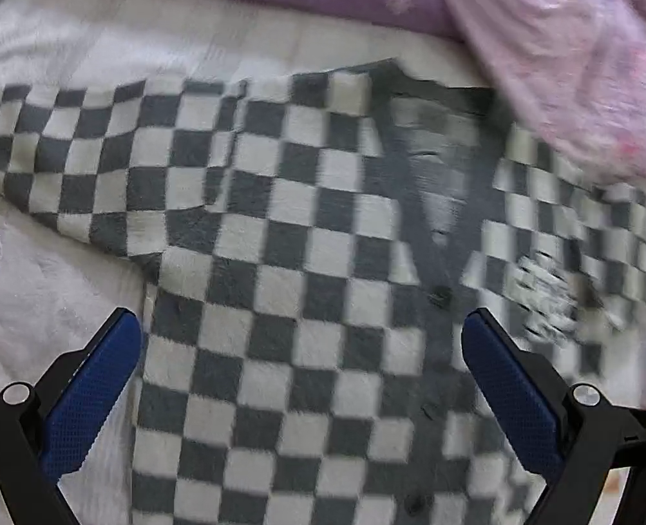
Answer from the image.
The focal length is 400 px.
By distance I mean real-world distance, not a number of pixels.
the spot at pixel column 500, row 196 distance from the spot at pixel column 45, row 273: 55.7 cm
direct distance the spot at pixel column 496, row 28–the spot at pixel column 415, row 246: 37.2 cm
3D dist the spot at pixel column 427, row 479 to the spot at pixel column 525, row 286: 25.8 cm
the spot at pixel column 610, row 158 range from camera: 51.4 cm
